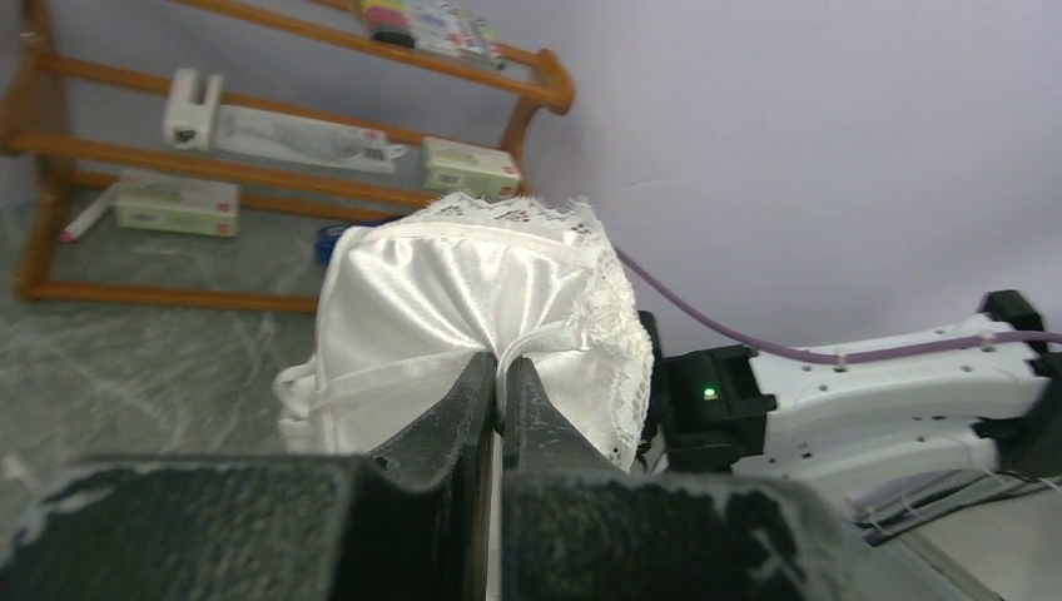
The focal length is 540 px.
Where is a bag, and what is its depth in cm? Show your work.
Pixel: (481, 276)
Opposite edges: (317, 319), (648, 337)
Size in pixels = sqrt((648 - 317)^2 + (337 - 319)^2) = 331 px
Physical size ≈ 10.1 cm
Depth = focal length * physical size / size in pixels = 540 * 10.1 / 331 = 16.5 cm
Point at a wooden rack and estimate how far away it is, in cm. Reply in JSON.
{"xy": [34, 128], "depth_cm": 45.3}
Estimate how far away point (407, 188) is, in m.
0.605
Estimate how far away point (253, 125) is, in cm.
56.2
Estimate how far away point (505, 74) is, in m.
0.591
